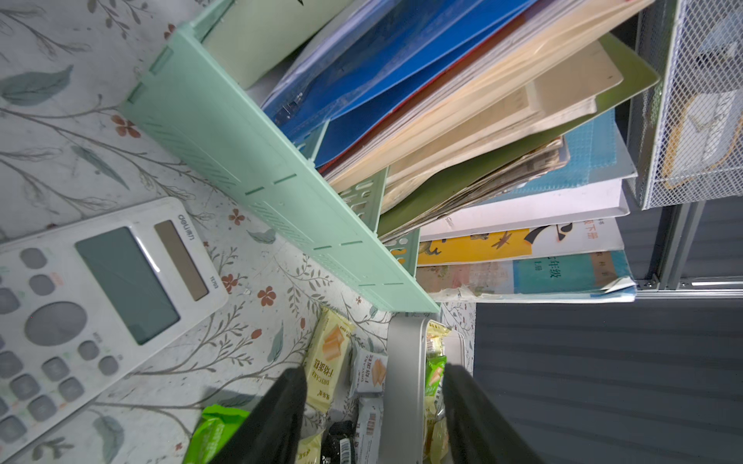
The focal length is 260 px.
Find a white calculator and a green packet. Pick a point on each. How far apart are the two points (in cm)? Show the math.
White calculator: at (109, 282), depth: about 13.7 cm
Green packet: at (434, 363), depth: about 40.8 cm
Gap in the image plane: about 29.2 cm
Depth gap = 40.8 - 13.7 = 27.1 cm
Total distance = sqrt(gap in the image plane^2 + depth gap^2) = sqrt(29.2^2 + 27.1^2) = 39.8 cm
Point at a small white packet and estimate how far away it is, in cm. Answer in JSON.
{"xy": [370, 363], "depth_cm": 30.9}
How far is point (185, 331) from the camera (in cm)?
16.3
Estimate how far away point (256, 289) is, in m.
0.220
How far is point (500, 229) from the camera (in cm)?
29.9
